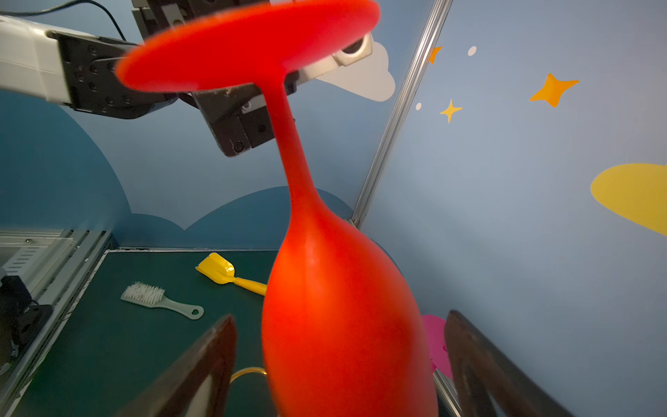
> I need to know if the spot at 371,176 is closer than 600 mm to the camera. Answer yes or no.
no
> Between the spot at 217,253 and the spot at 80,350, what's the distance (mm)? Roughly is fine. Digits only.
309
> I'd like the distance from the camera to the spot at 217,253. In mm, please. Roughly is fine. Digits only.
688
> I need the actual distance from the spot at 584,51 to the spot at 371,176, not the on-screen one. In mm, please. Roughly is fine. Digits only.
557
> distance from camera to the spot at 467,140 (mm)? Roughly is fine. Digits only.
543
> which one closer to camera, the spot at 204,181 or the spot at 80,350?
spot at 80,350
